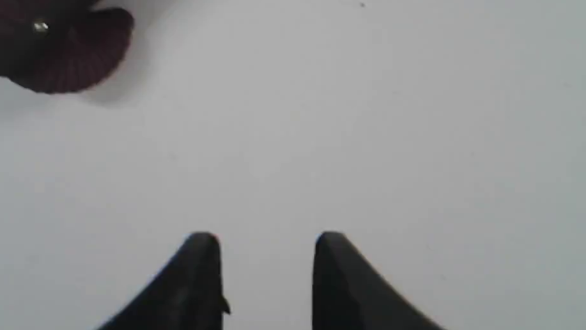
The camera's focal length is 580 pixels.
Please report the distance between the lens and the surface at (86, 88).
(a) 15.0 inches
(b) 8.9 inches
b
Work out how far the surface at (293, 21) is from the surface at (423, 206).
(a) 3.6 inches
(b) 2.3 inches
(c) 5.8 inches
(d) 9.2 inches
a
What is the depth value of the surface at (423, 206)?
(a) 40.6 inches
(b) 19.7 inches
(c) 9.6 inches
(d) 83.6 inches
c
